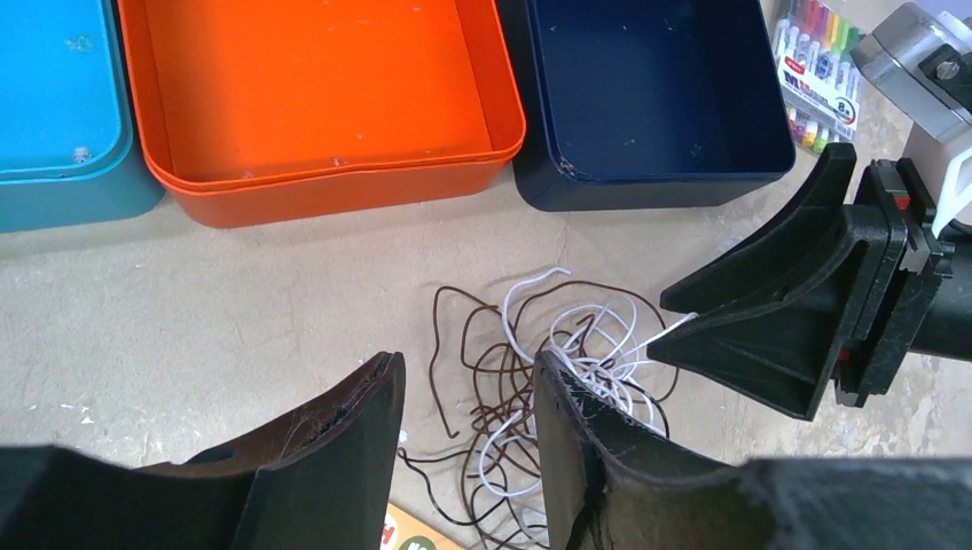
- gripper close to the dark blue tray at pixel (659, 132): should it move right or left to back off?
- left
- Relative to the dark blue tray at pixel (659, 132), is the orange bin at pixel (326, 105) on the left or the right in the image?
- left
